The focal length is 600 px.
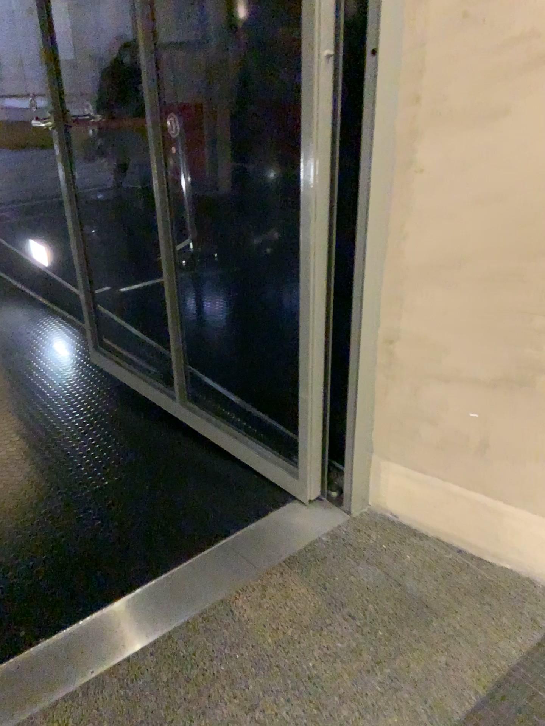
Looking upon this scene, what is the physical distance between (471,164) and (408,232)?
0.70 feet

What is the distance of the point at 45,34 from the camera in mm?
2174

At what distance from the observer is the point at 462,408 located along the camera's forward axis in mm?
1563

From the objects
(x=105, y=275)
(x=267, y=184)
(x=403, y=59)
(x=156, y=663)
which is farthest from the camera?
(x=105, y=275)

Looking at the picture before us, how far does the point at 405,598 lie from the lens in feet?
5.18

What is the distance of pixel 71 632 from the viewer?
1.50 m

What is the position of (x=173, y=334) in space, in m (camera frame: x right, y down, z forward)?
(-0.36, -0.08, 2.22)

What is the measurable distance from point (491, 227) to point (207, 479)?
1228 mm

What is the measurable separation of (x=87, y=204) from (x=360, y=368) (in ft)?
4.71

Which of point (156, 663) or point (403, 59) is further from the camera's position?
point (156, 663)

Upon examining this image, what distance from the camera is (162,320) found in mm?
2396

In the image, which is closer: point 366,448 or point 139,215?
point 366,448

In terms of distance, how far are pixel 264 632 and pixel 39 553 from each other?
2.32 feet

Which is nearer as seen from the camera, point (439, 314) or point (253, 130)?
point (439, 314)

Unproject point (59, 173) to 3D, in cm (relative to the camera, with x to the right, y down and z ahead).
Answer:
(-85, -73, 242)

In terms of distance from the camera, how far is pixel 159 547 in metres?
1.76

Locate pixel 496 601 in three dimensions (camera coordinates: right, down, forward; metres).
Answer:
(0.58, 0.64, 1.57)

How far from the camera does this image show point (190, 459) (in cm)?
216

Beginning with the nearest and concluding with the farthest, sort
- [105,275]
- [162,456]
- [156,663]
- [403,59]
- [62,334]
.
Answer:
[403,59] < [156,663] < [162,456] < [105,275] < [62,334]

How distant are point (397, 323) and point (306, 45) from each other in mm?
713

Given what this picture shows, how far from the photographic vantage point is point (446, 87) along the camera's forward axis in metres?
1.28

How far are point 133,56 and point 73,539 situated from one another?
58.1 inches

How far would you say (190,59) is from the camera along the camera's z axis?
1848 millimetres
